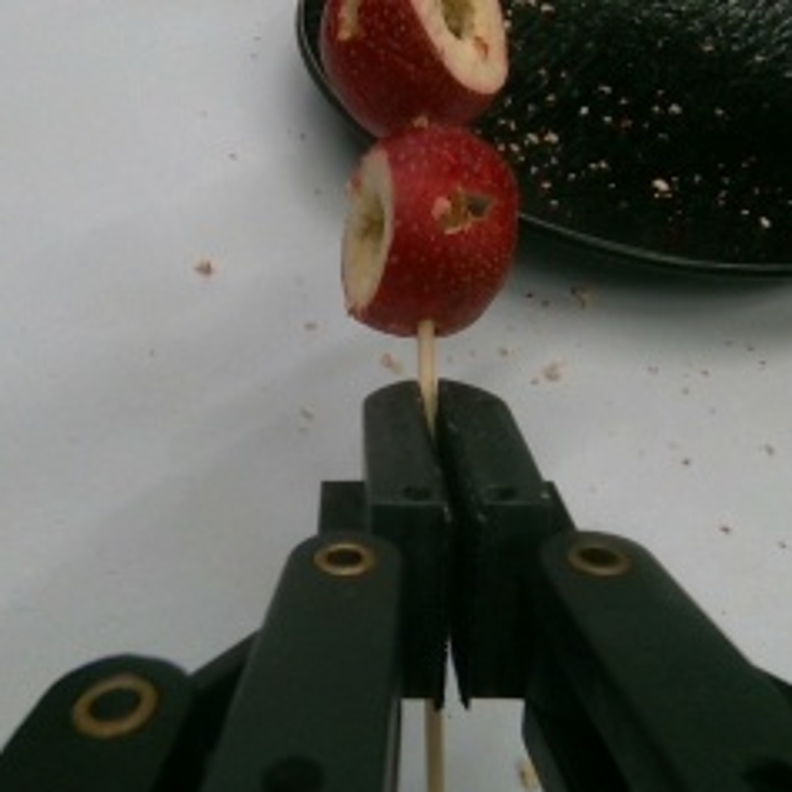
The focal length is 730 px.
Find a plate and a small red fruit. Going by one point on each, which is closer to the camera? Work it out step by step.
Plate: at (730, 138), depth ≈ 22.6 cm
Small red fruit: at (429, 225), depth ≈ 8.4 cm
Compare the depths: 8.4 < 22.6
Closer: small red fruit
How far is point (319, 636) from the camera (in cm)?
6.0
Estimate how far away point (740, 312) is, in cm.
19.2
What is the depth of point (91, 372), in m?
0.162
